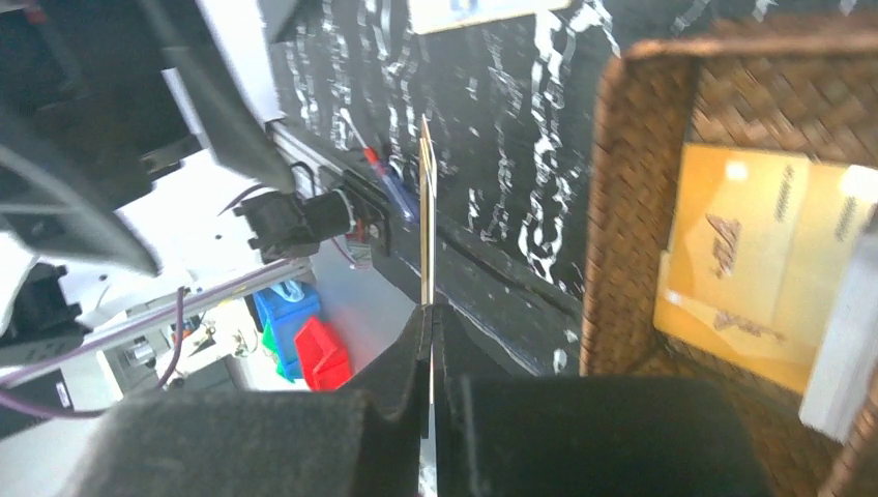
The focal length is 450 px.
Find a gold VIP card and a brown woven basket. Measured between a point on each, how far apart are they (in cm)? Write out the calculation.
Gold VIP card: pixel (741, 185), depth ≈ 21.2 cm
Brown woven basket: pixel (766, 85), depth ≈ 19.7 cm
Offset across the image ≈ 4.2 cm
Depth offset = 21.2 − 19.7 = 1.5 cm
Straight-line distance = √(offset across the image² + depth offset²) = √(4.2² + 1.5²) = 4.5 cm
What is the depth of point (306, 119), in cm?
67.1
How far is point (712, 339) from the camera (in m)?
0.251
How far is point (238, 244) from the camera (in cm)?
53.2
